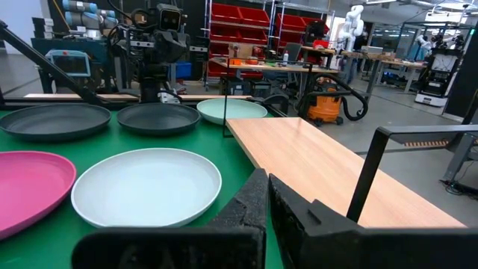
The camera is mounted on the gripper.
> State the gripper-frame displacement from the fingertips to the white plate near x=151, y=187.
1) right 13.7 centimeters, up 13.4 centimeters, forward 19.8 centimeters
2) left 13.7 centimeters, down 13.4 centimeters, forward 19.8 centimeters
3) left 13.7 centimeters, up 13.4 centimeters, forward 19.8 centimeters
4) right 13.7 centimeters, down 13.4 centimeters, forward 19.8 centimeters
2)
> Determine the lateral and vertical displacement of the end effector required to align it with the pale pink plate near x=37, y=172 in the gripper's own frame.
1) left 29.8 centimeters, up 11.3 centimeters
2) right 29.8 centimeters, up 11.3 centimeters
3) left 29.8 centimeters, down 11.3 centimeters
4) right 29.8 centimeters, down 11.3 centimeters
3)
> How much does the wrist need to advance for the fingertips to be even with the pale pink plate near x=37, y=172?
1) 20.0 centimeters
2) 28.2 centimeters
1)
